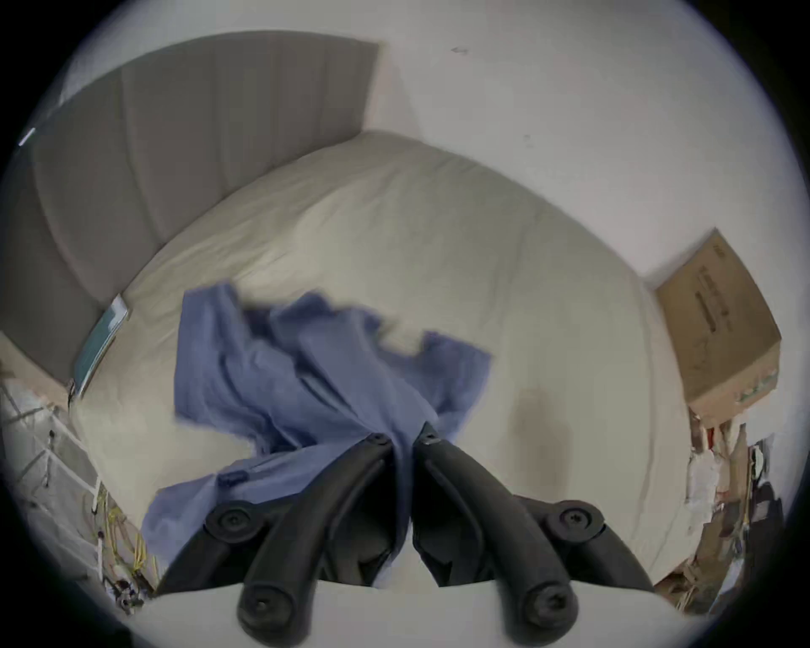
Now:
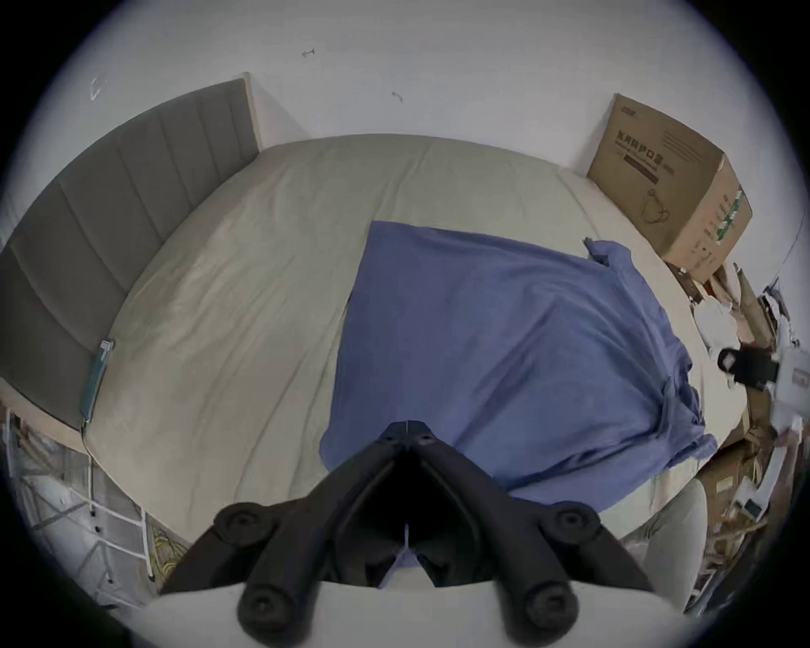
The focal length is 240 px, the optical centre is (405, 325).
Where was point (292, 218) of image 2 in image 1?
[403, 254]
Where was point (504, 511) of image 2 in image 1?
on the gripper
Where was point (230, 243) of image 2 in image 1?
[319, 250]
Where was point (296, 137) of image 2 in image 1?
[406, 133]
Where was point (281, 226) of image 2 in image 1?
[387, 259]
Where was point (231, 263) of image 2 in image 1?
[317, 285]
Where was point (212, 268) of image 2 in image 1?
[289, 279]
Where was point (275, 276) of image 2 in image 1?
[376, 339]
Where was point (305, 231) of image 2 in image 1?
[417, 284]
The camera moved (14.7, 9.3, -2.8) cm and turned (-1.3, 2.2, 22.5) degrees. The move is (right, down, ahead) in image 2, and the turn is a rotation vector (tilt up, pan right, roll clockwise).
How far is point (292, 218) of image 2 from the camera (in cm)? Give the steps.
Same point in image 1: (403, 254)
Lens distortion: too large to triangulate
Depth ~ 38.5 cm
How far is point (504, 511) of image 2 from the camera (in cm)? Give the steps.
Same point in image 1: it moves with the camera, so can't triangulate
Depth ~ 4.8 cm
